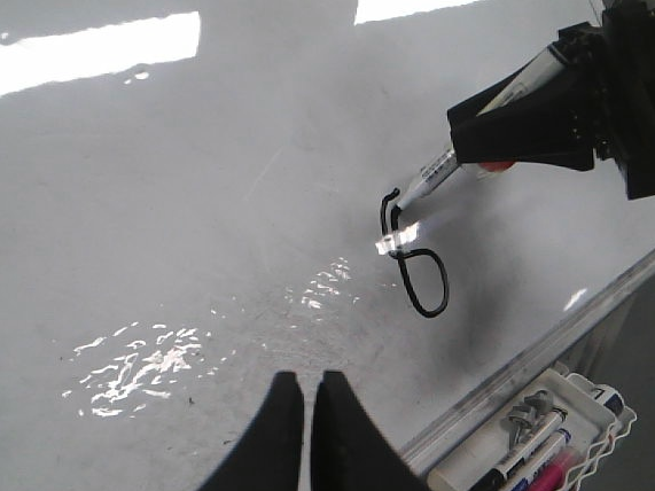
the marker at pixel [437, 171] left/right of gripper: right
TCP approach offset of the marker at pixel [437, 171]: 24 cm
